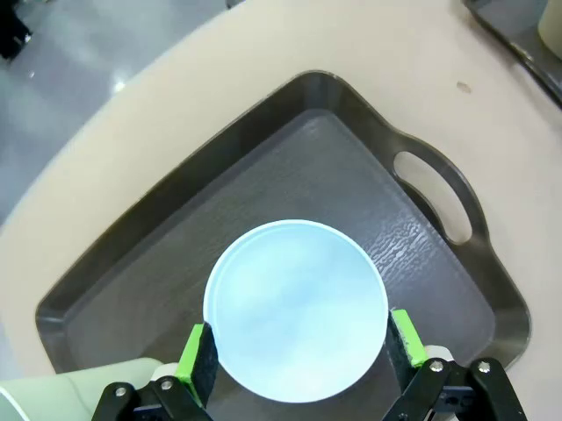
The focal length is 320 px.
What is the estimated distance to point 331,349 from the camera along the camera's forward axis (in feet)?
0.582

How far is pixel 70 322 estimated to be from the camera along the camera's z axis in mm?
266

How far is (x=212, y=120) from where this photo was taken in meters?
0.276

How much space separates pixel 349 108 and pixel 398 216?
97mm

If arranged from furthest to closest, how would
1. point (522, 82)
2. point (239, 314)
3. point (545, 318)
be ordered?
point (522, 82), point (545, 318), point (239, 314)

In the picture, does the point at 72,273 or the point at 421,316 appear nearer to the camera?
the point at 421,316

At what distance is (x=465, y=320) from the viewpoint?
21.7 centimetres

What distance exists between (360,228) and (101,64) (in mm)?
1572

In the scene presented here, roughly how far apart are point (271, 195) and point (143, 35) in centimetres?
144.0

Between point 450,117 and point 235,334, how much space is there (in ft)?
0.816

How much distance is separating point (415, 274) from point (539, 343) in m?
0.143

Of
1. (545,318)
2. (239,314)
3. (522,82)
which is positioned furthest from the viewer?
(522,82)

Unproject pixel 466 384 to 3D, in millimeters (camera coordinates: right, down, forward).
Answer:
(59, 51, 83)

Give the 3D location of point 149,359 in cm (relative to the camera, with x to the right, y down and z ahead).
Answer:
(-11.3, 10.8, 23.0)

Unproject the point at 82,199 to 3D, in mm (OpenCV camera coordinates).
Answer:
(-214, -31, 287)

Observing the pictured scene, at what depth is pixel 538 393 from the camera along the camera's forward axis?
19.5 centimetres

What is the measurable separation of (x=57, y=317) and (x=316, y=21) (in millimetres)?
412

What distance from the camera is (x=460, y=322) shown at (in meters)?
0.218

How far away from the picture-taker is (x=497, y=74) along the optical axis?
0.244m

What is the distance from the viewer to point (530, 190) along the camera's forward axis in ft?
0.738

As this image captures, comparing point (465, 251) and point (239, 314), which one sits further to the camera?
point (465, 251)

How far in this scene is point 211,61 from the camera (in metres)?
0.288

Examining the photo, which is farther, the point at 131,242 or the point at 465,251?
the point at 131,242
